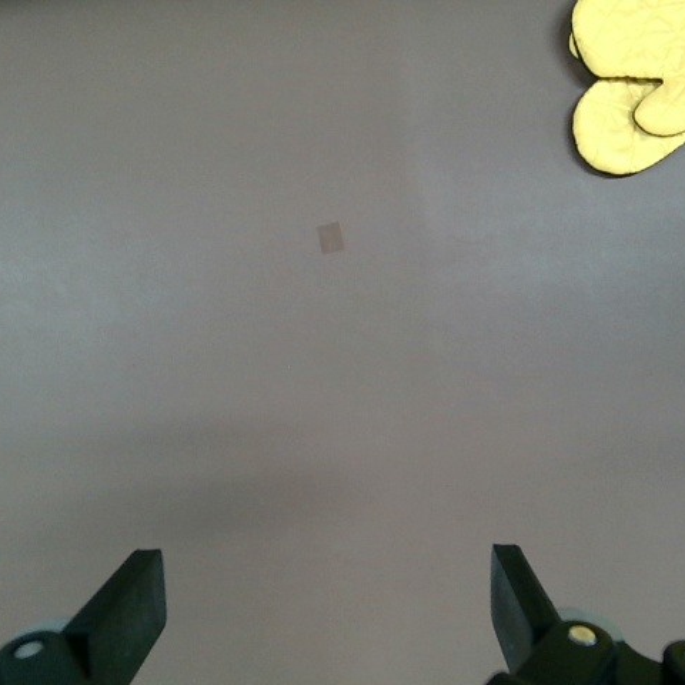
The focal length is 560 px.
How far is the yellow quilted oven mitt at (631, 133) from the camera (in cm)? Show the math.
Actual size ≈ 9.9 cm
Opposite edges: (590, 89), (657, 161)
Size in the image = √((657 − 590)² + (161 − 89)²) = 98 px
Distance from the camera = focal length × actual size ÷ size in the image = 560 × 9.9 ÷ 98 = 56.6 cm
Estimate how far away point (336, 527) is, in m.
0.60
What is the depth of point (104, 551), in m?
0.61
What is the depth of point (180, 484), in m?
0.60
